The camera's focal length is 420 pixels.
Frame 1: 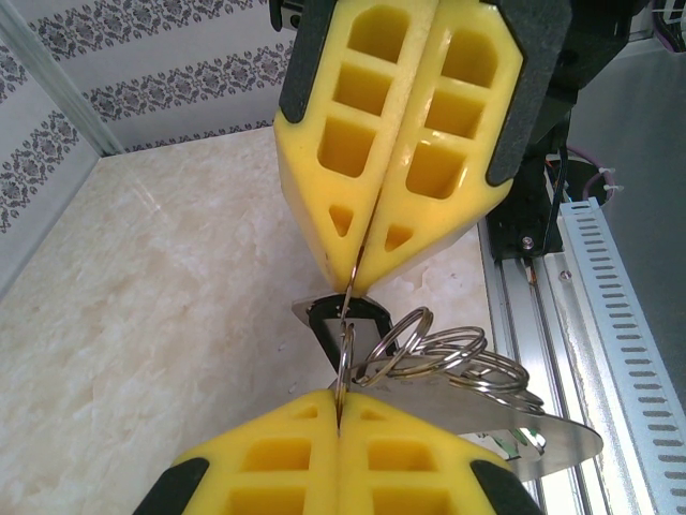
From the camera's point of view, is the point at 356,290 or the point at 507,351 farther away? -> the point at 507,351
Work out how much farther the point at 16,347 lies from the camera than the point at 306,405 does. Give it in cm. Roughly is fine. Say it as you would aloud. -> forty-eight centimetres
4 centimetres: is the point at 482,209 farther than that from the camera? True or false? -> true
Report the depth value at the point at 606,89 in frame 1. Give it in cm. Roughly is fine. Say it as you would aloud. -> fifty-seven centimetres
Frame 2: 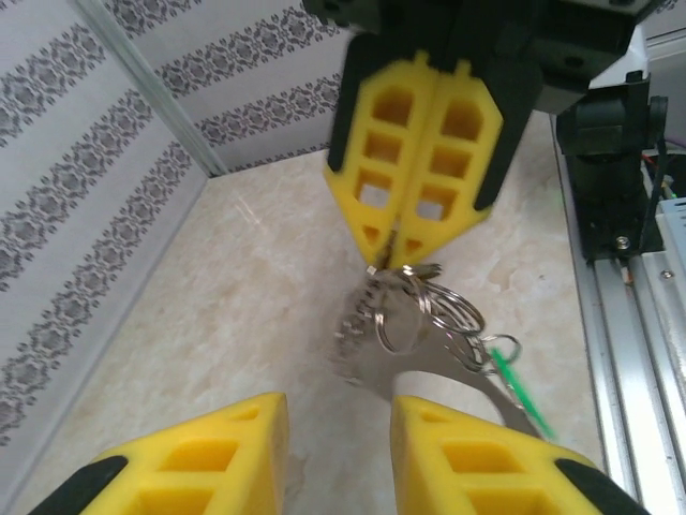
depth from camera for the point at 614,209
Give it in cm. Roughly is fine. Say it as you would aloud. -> forty-five centimetres
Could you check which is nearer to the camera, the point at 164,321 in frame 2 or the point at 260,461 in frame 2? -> the point at 260,461 in frame 2
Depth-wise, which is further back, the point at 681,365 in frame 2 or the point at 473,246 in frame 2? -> the point at 473,246 in frame 2
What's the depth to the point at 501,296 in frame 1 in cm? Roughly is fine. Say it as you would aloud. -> forty-two centimetres
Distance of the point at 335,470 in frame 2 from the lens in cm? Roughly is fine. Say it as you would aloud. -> forty-one centimetres
